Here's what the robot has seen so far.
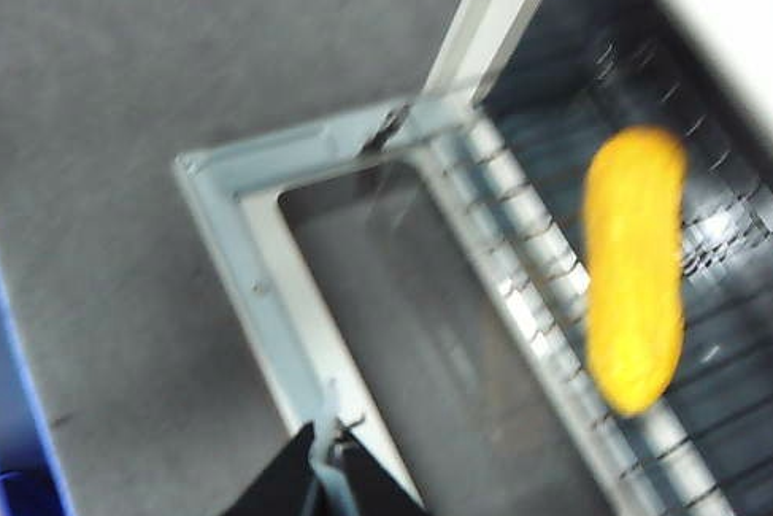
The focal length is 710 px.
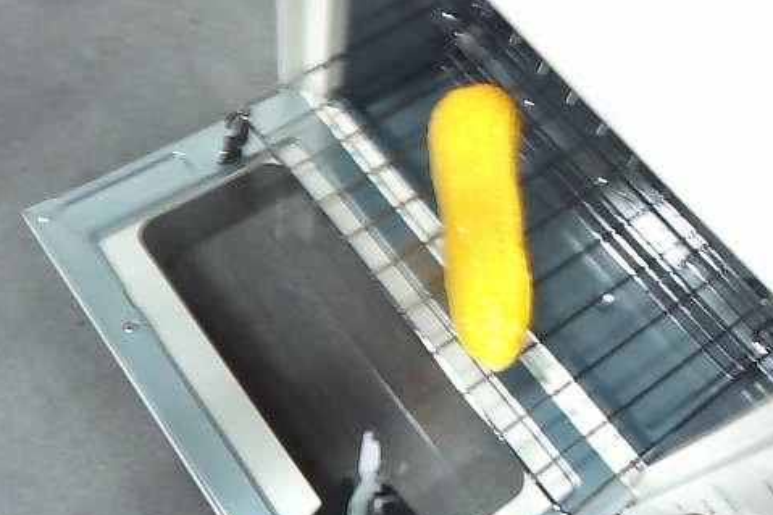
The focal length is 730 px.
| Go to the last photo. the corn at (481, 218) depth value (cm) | 30.6 |
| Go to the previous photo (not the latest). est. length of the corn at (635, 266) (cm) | 13.1 |
